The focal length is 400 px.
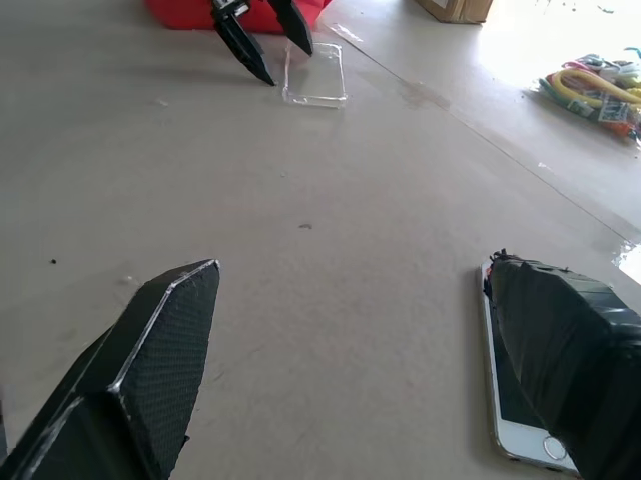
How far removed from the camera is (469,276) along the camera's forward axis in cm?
25.1

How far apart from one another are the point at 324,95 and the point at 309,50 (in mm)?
83

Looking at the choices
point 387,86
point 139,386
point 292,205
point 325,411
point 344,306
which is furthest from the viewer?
point 387,86

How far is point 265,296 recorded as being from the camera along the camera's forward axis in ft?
0.711

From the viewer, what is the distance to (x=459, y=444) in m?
0.177

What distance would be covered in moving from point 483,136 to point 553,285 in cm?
33.1

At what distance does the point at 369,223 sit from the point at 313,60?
0.776 feet

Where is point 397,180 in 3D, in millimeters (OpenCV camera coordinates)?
(60, -46, 302)

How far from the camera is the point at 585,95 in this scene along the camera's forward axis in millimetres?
431

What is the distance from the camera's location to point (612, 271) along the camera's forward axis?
27.9cm

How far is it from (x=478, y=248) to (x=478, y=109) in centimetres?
20.3

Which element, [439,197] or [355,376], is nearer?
[355,376]

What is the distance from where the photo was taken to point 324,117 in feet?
1.134

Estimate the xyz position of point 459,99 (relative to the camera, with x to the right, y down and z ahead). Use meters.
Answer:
(0.147, -0.147, 0.412)

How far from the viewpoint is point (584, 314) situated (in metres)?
0.068

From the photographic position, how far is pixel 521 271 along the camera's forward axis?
0.288 ft

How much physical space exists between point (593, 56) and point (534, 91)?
77 mm

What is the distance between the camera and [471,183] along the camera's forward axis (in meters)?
0.316

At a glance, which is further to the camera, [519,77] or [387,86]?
[519,77]

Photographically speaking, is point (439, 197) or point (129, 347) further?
point (439, 197)

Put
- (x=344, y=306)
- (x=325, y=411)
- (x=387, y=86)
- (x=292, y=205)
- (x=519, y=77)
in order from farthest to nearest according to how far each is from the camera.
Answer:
1. (x=519, y=77)
2. (x=387, y=86)
3. (x=292, y=205)
4. (x=344, y=306)
5. (x=325, y=411)

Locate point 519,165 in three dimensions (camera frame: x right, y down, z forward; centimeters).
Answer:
(17.7, -6.6, 34.7)

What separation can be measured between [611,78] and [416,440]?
466mm
